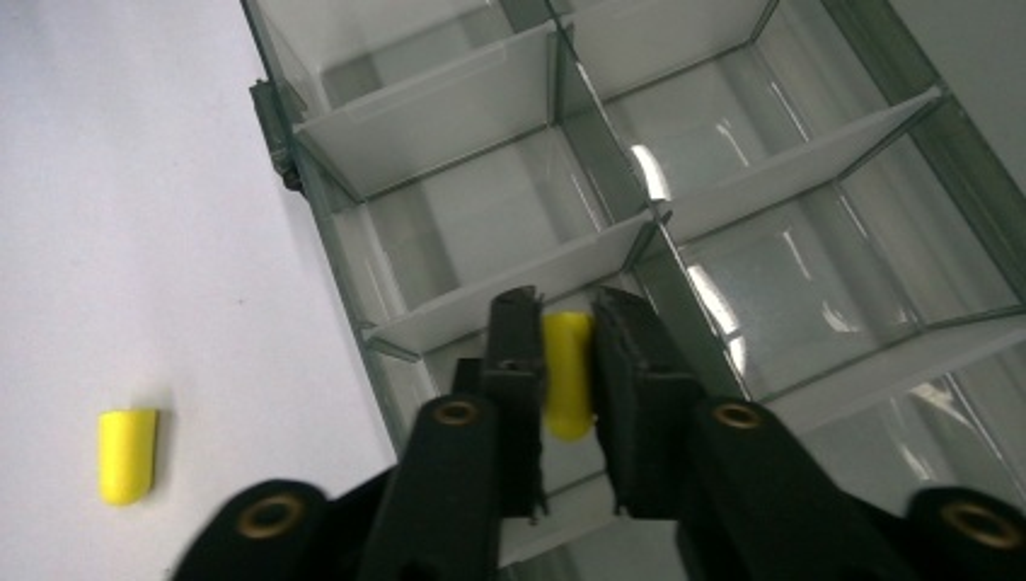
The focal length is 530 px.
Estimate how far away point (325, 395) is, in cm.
14.5
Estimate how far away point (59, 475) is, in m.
0.145
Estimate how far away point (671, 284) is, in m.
0.111
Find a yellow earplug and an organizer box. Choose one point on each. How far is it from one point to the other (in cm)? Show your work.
Yellow earplug: pixel (569, 374), depth ≈ 8.9 cm
Organizer box: pixel (400, 114), depth ≈ 12.2 cm
Gap across the image ≈ 6.5 cm
Depth gap = 12.2 - 8.9 = 3.3 cm
Straight-line distance = √(gap across the image² + depth gap²) = √(6.5² + 3.3²) = 7.3 cm
